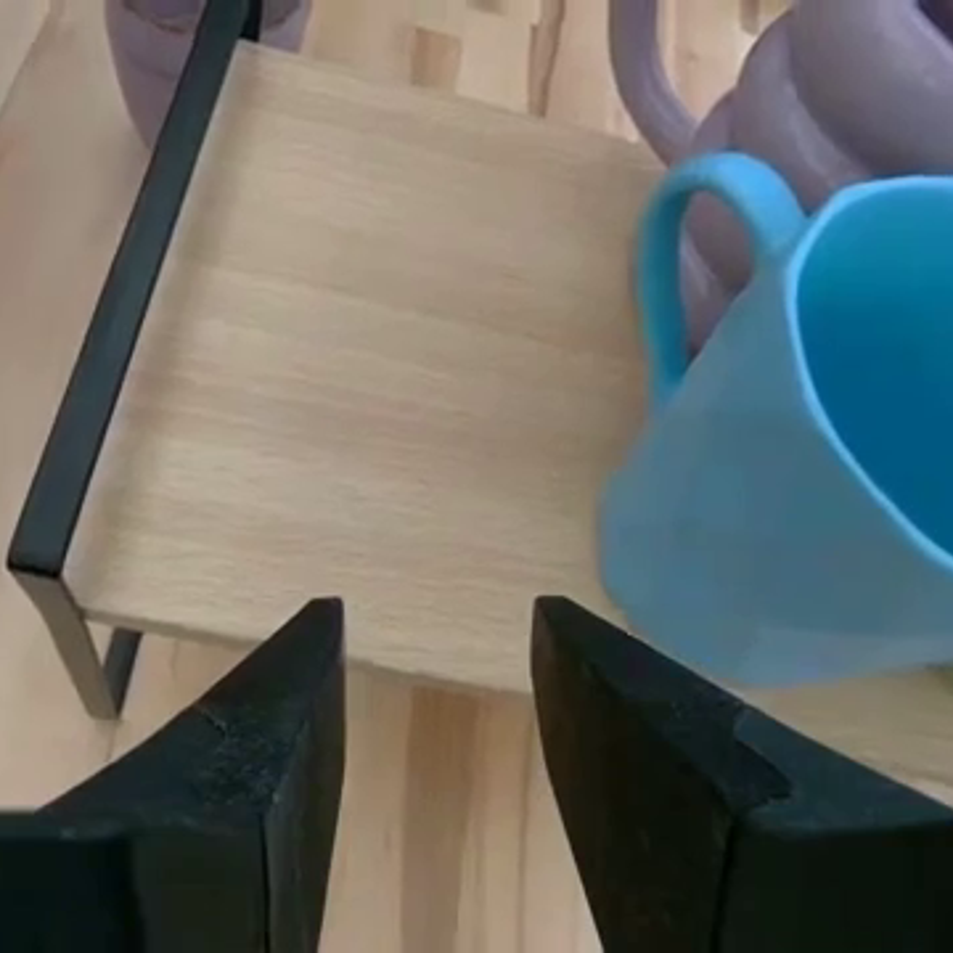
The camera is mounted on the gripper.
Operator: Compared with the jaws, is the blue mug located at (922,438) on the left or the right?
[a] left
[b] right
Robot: b
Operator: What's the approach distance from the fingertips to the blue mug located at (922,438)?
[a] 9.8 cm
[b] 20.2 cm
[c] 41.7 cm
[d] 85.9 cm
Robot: a
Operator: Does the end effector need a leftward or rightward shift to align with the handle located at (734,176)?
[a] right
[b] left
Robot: a
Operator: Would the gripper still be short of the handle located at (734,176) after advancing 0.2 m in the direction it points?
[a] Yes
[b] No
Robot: b
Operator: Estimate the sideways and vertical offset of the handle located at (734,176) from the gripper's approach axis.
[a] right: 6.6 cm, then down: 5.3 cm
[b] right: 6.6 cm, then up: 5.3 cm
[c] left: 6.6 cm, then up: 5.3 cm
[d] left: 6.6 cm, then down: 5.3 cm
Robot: b
